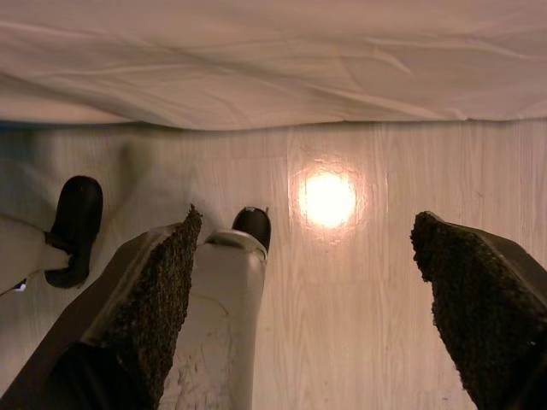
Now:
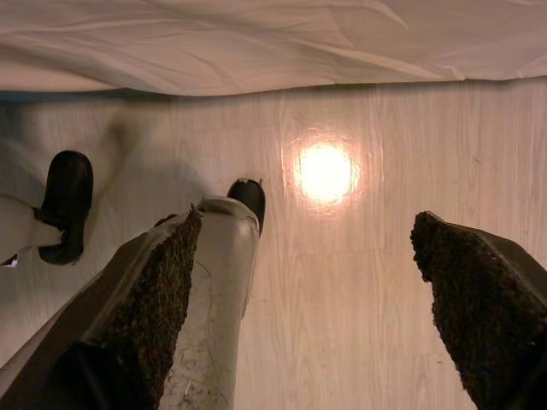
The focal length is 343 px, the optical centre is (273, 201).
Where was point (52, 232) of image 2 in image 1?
[60, 256]
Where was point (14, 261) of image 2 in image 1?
[23, 285]
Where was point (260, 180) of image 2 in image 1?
[266, 209]
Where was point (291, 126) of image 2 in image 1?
[298, 157]
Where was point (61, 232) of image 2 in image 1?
[69, 256]
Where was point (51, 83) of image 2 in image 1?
[74, 116]
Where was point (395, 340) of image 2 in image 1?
[399, 374]
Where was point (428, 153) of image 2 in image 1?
[432, 186]
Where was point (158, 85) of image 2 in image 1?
[174, 121]
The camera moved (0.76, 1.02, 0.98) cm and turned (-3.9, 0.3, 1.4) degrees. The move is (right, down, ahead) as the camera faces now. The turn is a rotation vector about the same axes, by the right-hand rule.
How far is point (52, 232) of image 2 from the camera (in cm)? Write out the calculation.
Same point in image 1: (60, 256)
Lens distortion: small
With the camera's turn undone = (60, 256) rotated by (3.9, -0.3, -1.4) degrees = (61, 238)
Shift in x = 61 − 52 = 9 px, too small to triangulate
Depth ≈ 52.3 cm
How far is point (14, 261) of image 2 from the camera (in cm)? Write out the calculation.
Same point in image 1: (23, 285)
Lens distortion: small
With the camera's turn undone = (23, 285) rotated by (3.9, -0.3, -1.4) degrees = (26, 267)
Shift in x = 26 − 14 = 12 px
Pixels from centre = 26 − 273 = -247 px
Depth = (focal length × move right − pixels from centre × move ahead) ÷ shift = (343 × 0.76 − (-247) × 0.98) ÷ 12 = (260.68 − (-242.06)) ÷ 12 = 502.74 ÷ 12 = 41.9 cm
